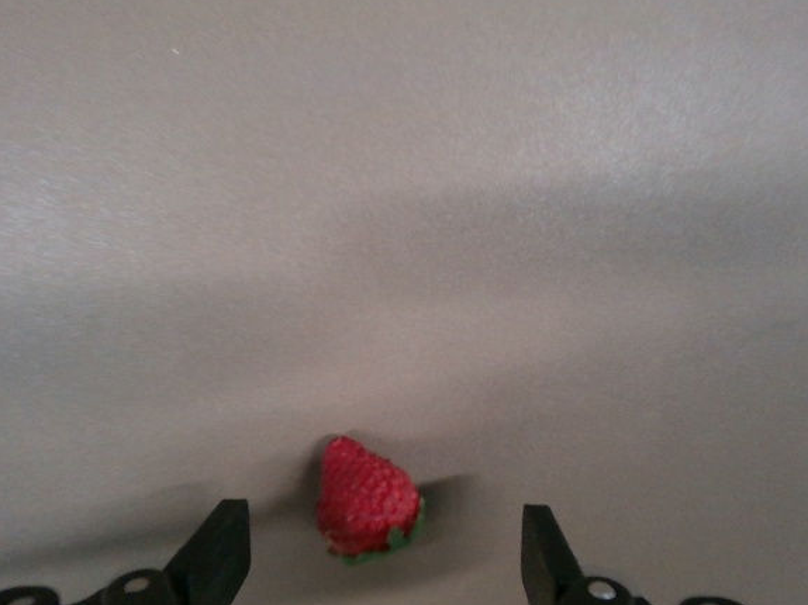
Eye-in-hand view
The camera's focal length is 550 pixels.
In 3D, how far are the fingertips from the small red strawberry? Reply in plain English. Approximately 2.4 centimetres.
